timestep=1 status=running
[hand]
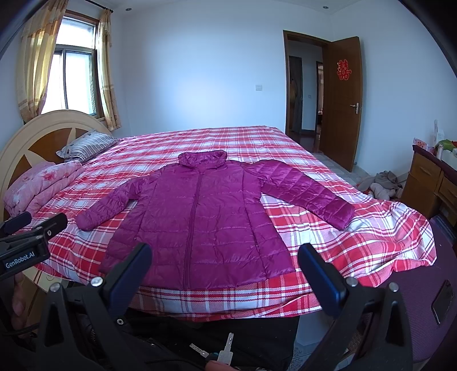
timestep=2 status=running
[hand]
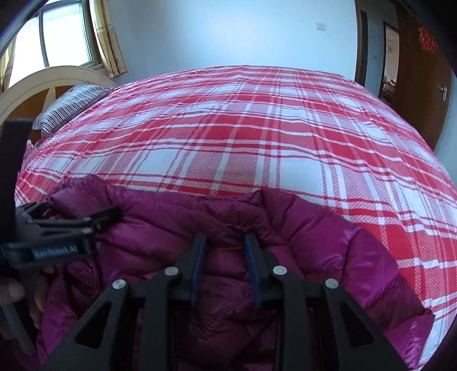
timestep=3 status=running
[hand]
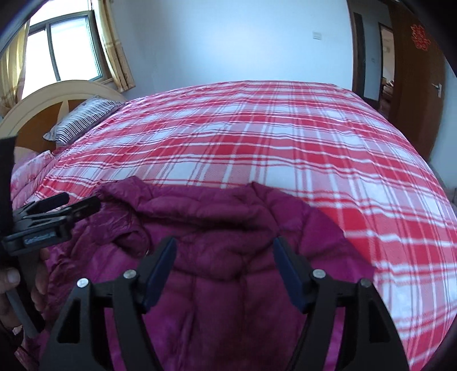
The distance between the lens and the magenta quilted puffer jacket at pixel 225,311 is 0.12 meters.
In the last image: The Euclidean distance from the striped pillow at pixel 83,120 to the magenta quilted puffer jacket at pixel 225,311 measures 1.27 meters.
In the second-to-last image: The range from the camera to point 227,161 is 0.18 meters.
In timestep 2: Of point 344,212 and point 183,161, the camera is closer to point 344,212.
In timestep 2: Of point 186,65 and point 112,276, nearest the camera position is point 112,276.
